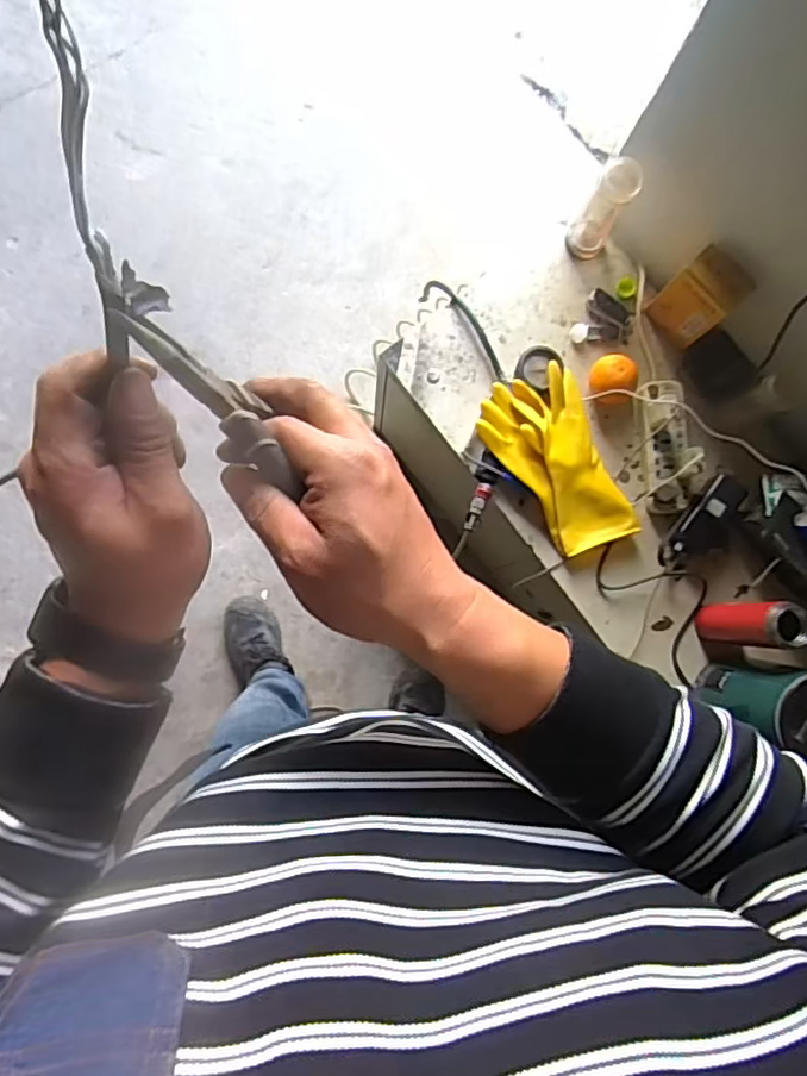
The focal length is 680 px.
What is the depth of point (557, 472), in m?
0.906
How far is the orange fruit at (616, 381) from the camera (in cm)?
92.1
